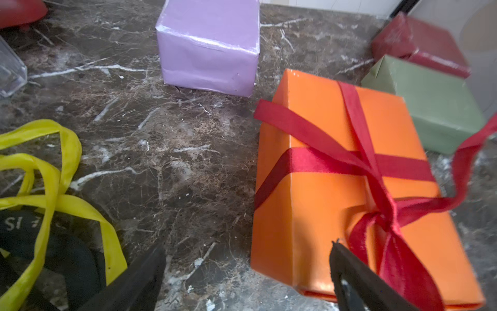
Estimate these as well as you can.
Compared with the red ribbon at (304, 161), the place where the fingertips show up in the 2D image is lower.
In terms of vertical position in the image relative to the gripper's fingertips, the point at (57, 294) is further down.
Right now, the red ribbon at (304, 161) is 0.074 m from the gripper tips.
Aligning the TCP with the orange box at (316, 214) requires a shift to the right.
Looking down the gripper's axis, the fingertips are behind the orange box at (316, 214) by 0.025 m.
